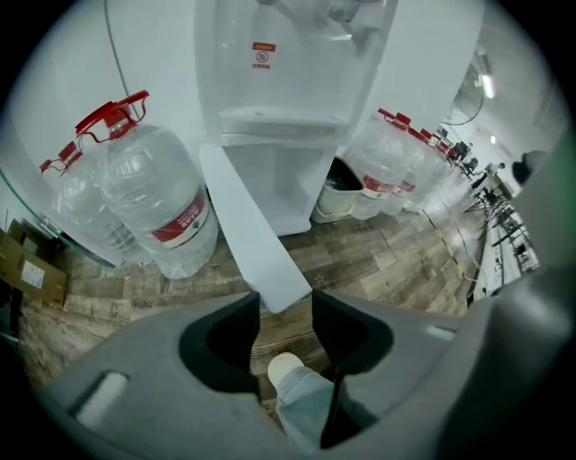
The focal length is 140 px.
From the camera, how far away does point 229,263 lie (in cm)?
47.9

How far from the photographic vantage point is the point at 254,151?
1.349ft

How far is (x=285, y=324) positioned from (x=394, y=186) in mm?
719

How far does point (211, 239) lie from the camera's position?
1.501ft

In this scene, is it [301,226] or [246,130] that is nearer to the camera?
[246,130]

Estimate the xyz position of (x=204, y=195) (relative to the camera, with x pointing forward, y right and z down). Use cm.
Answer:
(39.5, -26.7, -10.3)

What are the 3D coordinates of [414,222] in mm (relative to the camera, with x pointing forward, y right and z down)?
(748, 890, -34)

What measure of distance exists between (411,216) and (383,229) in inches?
14.73

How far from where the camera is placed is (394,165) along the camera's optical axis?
1.319 ft

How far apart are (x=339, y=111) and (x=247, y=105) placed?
17.6 cm

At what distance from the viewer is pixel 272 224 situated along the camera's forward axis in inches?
20.62

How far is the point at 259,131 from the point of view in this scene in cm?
19.2

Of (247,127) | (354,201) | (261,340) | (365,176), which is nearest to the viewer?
(247,127)

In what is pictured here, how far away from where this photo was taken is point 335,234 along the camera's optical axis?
24.17 inches

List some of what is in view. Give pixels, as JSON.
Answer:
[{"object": "white water dispenser", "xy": [288, 99]}]

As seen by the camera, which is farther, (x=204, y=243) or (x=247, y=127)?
(x=204, y=243)

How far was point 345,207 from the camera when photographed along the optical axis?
21.72 inches

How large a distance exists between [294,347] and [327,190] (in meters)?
0.543
